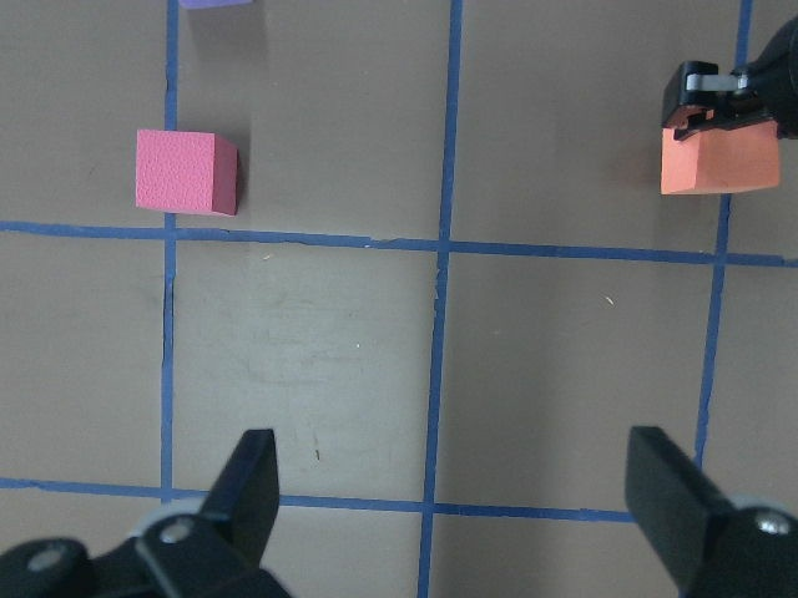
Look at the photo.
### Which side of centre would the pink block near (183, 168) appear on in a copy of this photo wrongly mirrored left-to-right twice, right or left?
left

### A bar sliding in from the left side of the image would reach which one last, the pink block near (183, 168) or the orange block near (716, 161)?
the orange block

